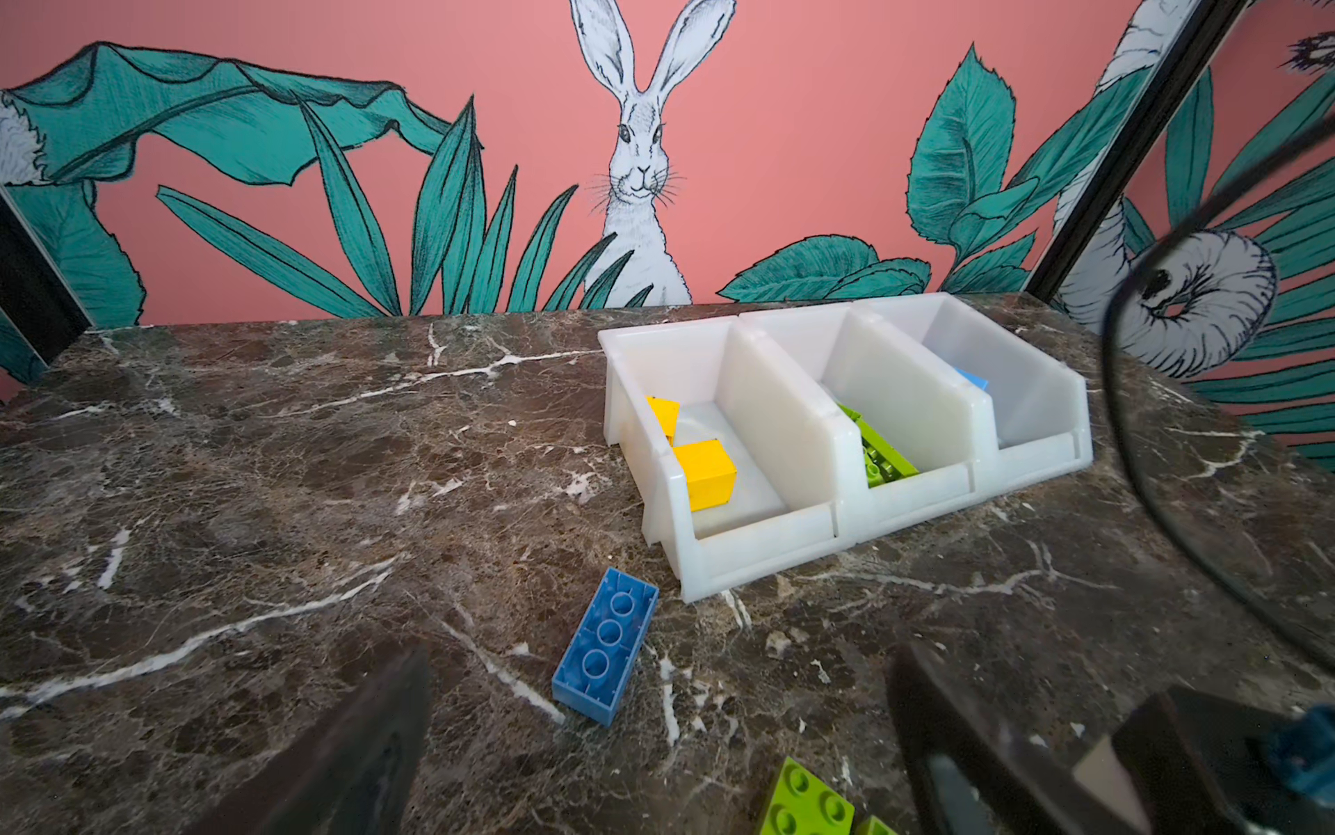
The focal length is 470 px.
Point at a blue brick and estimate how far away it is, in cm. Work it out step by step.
Position in the image: (591, 676)
Endpoints: (577, 631), (634, 658)
Apparent span = √((634 − 577)² + (658 − 631)²) = 63 px
Physical span ≈ 3.3 cm
Depth = focal length × physical span / apparent span = 470 × 3.3 / 63 = 24.6 cm
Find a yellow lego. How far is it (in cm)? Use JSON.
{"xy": [711, 471], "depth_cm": 31.9}
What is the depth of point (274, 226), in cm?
43.7
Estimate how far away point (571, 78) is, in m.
0.44
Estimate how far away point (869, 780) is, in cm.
22.6
